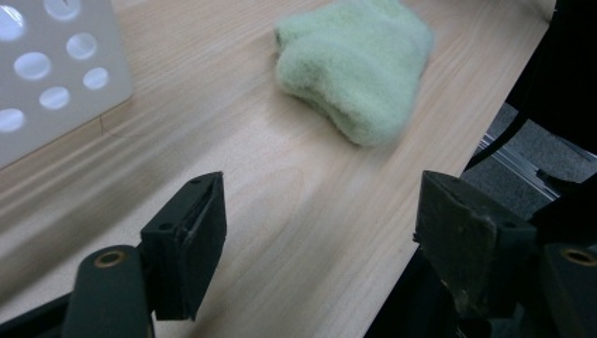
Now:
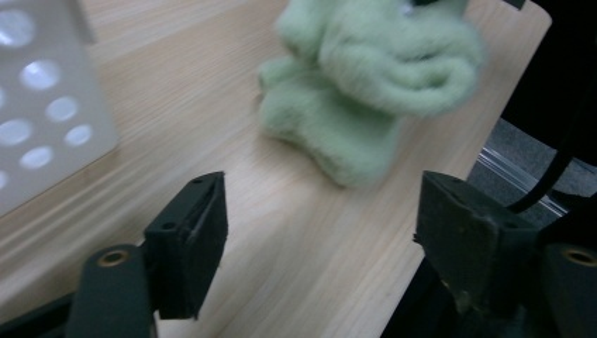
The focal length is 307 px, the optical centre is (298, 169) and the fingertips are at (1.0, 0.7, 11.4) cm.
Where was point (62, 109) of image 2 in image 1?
[81, 46]
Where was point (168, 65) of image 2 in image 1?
[181, 18]
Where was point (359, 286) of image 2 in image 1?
[373, 241]
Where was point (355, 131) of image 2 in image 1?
[374, 88]
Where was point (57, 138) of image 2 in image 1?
[74, 79]
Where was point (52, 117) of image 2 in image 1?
[71, 55]
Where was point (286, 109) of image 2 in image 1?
[306, 62]
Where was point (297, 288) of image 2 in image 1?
[313, 240]
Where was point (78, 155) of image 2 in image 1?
[94, 101]
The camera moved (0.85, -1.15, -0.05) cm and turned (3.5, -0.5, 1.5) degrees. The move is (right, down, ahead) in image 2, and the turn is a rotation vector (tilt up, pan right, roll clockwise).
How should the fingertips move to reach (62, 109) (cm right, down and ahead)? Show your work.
Match in image 1: (81, 46)
Lens distortion: small
With the camera's turn undone = (81, 46) rotated by (-3.5, 0.5, -1.5) degrees = (87, 73)
Shift in y = 73 − 109 = -36 px
Pixels from centre = 73 − 169 = -96 px
Depth = (focal length × move down − pixels from centre × move ahead) ÷ shift = (307 × (-1.15) − (-96) × (-0.05)) ÷ (-36) = (-353.05 − 4.8) ÷ (-36) = -357.85 ÷ (-36) = 9.9 cm
Right of the camera = (x − centre x) × depth ÷ focal length = (62 − 298) × 9.9 ÷ 307 = -7.6 cm
Down from the camera = (y − centre y) × depth ÷ focal length = (109 − 169) × 9.9 ÷ 307 = -1.9 cm
From the fingertips = (right, down, depth) − fingertips = (-7.6, -1.9, 9.9) − (1.0, 0.7, 11.4) = (-8.6, -2.6, -1.5) cm
Between the fingers? no
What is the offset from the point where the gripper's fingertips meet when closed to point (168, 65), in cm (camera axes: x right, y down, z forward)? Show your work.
Match in image 1: (181, 18)
Lens distortion: small
With the camera's turn undone = (181, 18) rotated by (-3.5, 0.5, -1.5) degrees = (184, 44)
Shift in y = 44 − 65 = -21 px
Pixels from centre = 44 − 169 = -125 px
Depth = (focal length × move down − pixels from centre × move ahead) ÷ shift = (307 × (-1.15) − (-125) × (-0.05)) ÷ (-21) = (-353.05 − 6.25) ÷ (-21) = -359.3 ÷ (-21) = 17.1 cm
Right of the camera = (x − centre x) × depth ÷ focal length = (168 − 298) × 17.1 ÷ 307 = -7.2 cm
Down from the camera = (y − centre y) × depth ÷ focal length = (65 − 169) × 17.1 ÷ 307 = -5.8 cm
From the fingertips = (right, down, depth) − fingertips = (-7.2, -5.8, 17.1) − (1.0, 0.7, 11.4) = (-8.2, -6.5, 5.7) cm
Between the fingers? no
